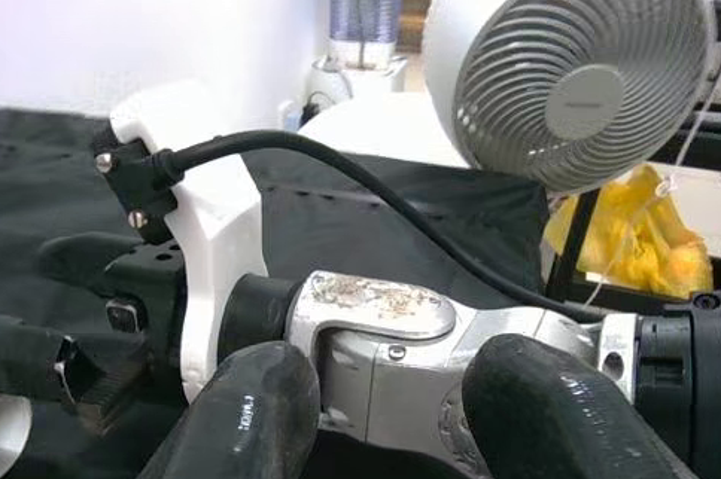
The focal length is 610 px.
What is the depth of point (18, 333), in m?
0.202
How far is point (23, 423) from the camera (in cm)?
25.5
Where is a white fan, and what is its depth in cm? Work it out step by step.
Pixel: (571, 66)
Edges: (428, 84), (705, 84)
Size in pixels = 705 - 428 = 277 px
Physical size ~ 24.0 cm
Distance from the camera = focal length * physical size / size in pixels = 610 * 24.0 / 277 = 52.9 cm
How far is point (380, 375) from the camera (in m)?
0.188
